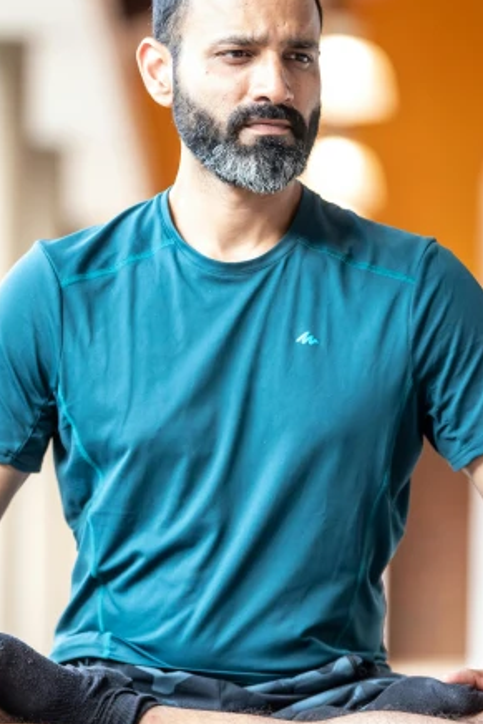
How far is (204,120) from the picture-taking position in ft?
9.03

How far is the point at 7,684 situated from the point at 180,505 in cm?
38

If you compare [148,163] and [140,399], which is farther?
[148,163]

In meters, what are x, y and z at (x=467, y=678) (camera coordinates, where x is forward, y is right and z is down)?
(2.48, 0.27, 0.38)

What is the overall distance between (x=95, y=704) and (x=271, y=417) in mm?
450

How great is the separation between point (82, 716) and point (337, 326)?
2.05ft

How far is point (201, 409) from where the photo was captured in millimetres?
2703

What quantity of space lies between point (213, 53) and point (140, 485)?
1.91 ft

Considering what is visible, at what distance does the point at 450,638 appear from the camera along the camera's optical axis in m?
14.0

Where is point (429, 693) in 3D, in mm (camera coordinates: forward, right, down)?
(2458, 222, 391)

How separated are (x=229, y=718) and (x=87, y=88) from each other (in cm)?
779

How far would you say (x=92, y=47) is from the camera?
9.29 metres

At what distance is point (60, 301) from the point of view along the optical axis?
2.78m

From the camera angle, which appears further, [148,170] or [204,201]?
[148,170]

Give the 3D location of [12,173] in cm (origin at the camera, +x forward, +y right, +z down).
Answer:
(918, -102, -84)

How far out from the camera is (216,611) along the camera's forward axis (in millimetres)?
2656

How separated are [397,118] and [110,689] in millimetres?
10542

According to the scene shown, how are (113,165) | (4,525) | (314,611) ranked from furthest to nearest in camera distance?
(113,165) > (4,525) > (314,611)

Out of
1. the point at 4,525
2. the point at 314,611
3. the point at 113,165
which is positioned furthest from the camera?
the point at 113,165

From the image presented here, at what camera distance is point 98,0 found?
878cm

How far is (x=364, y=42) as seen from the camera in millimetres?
7933

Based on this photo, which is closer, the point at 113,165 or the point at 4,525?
the point at 4,525

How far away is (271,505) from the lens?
8.72ft
